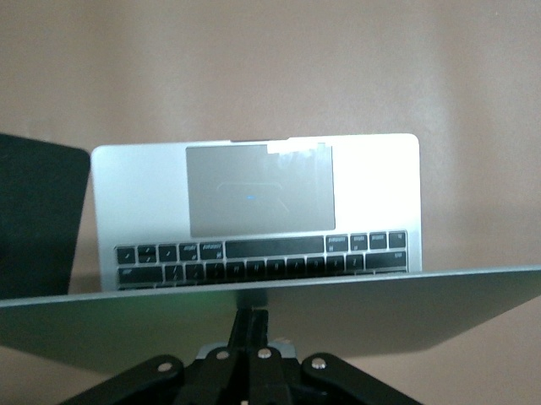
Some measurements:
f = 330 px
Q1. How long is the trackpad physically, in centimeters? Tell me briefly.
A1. 13.4 centimeters, roughly.

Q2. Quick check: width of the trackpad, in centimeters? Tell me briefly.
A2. I'd say 8.3 centimeters.

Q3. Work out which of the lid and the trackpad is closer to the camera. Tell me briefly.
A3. Going with the lid.

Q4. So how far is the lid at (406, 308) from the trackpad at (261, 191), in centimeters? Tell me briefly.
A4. About 16.0 centimeters, straight-line.

